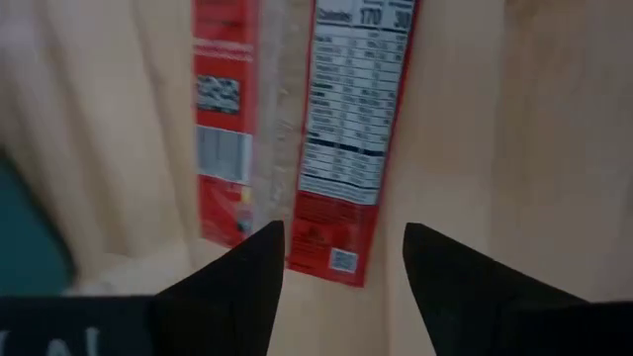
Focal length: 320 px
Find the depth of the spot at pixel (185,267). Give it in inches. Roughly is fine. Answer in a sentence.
Seen from the camera, the spot at pixel (185,267) lies at a depth of 9 inches.

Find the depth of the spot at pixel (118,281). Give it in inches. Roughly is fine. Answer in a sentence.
Seen from the camera, the spot at pixel (118,281) lies at a depth of 11 inches.

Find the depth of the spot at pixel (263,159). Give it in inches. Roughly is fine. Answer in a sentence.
Seen from the camera, the spot at pixel (263,159) lies at a depth of 7 inches.

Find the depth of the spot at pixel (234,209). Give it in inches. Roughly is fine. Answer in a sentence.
Seen from the camera, the spot at pixel (234,209) lies at a depth of 7 inches.

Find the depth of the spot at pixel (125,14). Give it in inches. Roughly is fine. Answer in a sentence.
Seen from the camera, the spot at pixel (125,14) lies at a depth of 8 inches.

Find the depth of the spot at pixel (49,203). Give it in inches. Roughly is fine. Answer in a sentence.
Seen from the camera, the spot at pixel (49,203) lies at a depth of 11 inches.

